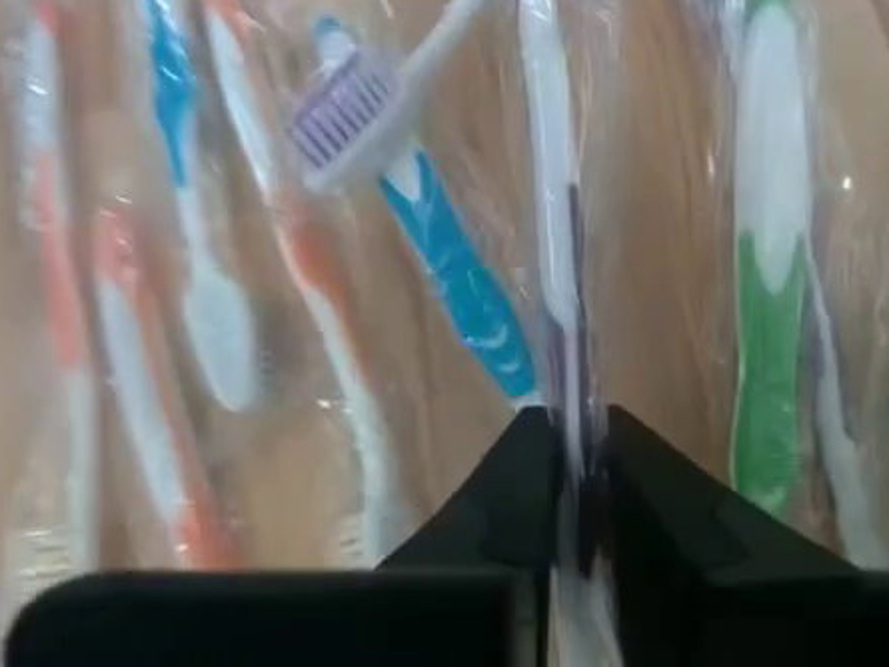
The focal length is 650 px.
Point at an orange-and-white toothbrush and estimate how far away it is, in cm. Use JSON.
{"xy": [152, 416], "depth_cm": 15.0}
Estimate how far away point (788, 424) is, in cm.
12.6
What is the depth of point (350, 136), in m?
0.160
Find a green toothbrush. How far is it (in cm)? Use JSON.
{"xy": [770, 164], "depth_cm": 13.7}
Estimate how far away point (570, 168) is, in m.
0.151
